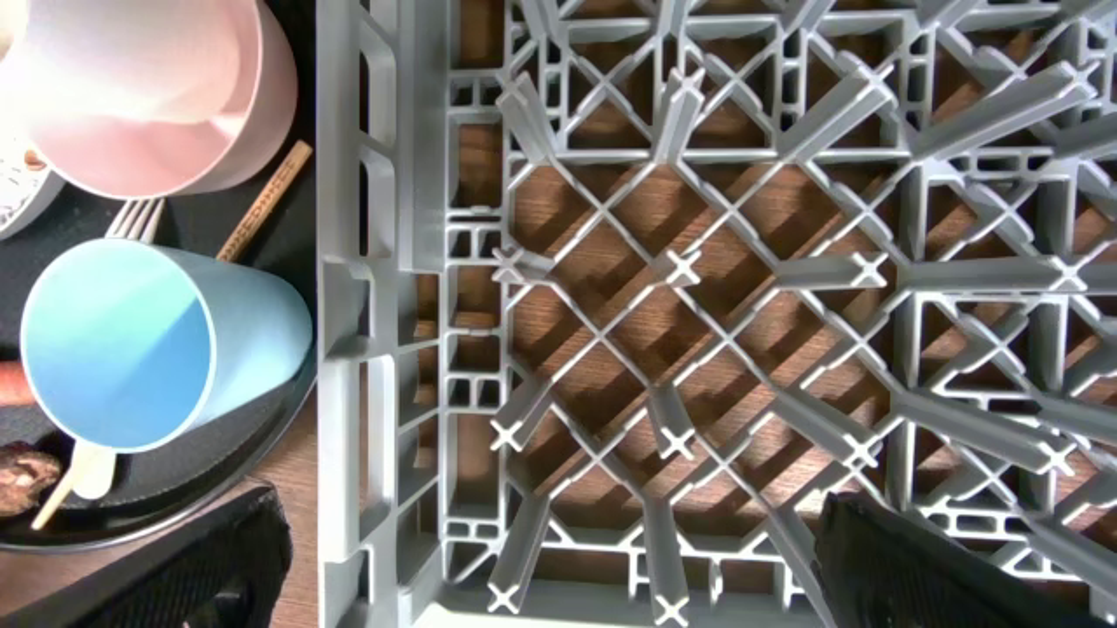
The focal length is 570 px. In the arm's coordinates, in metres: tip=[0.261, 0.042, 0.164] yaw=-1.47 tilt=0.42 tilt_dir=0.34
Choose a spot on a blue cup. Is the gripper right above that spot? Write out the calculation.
Blue cup: pixel (131, 351)
Spot straight below the gripper: (593, 379)
Offset right in the image ~ -0.195 m
Offset up in the image ~ 0.015 m
Image right, in the arm's axes = (cos(yaw), sin(yaw)) = (cos(-1.47), sin(-1.47)) = (0.101, -0.995)
Image up, in the arm's axes = (-sin(yaw), cos(yaw)) = (0.995, 0.101)
Move = offset right * image right + offset up * image up = -0.195 * (0.101, -0.995) + 0.015 * (0.995, 0.101) = (-0.005, 0.196) m
Goal = tip + move = (0.261, 0.042) + (-0.005, 0.196) = (0.256, 0.238) m
Distance to move = sqrt((-0.005)**2 + 0.196**2) = 0.196 m
Lined up (within 0.02 m)? 0.196 >= 0.02, so no
